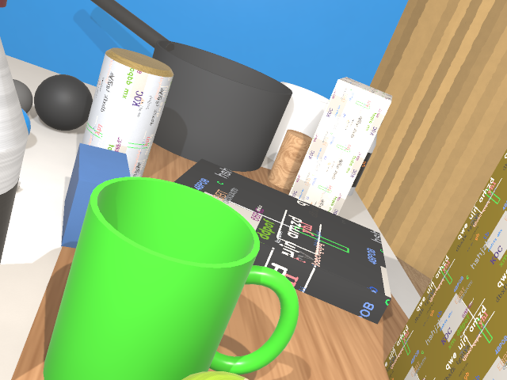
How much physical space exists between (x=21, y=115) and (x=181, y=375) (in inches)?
5.39

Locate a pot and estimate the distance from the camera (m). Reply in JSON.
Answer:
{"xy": [211, 101], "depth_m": 0.613}

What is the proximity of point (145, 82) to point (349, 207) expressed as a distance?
368 mm

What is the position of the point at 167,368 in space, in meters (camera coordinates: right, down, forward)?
(-0.040, 0.082, 0.229)

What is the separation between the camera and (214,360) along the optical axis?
272 mm

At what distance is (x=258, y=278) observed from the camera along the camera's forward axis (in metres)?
0.25

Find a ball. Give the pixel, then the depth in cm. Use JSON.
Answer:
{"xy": [62, 102], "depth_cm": 53.9}

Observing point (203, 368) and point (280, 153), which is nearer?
point (203, 368)

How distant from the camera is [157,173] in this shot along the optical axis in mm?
559

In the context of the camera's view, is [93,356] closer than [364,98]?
Yes

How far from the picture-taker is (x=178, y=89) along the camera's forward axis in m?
0.62

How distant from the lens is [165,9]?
0.88 m

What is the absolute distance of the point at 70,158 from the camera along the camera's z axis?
0.51 meters

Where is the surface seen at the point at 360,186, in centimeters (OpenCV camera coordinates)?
(69.2, -2.3, 320.4)

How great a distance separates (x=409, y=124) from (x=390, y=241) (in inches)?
28.65

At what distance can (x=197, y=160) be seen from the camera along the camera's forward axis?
0.64m

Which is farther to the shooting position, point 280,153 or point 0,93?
point 280,153

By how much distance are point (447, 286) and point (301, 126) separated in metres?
0.46

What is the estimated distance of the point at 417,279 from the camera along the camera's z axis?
285.4 cm
